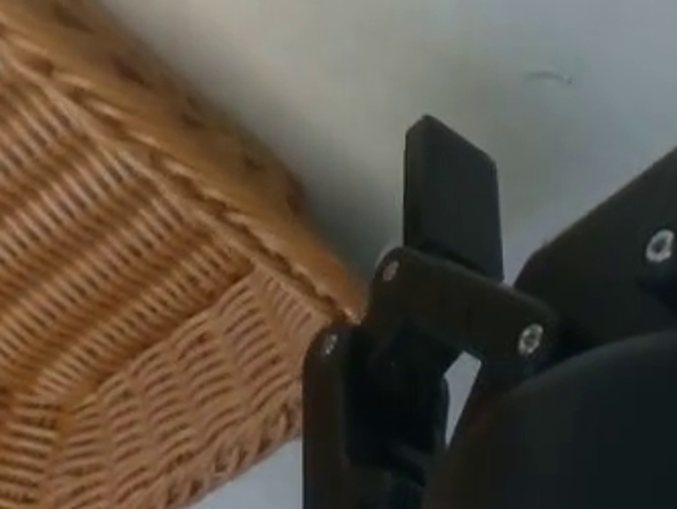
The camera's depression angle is 49°.
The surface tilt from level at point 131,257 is 2°.
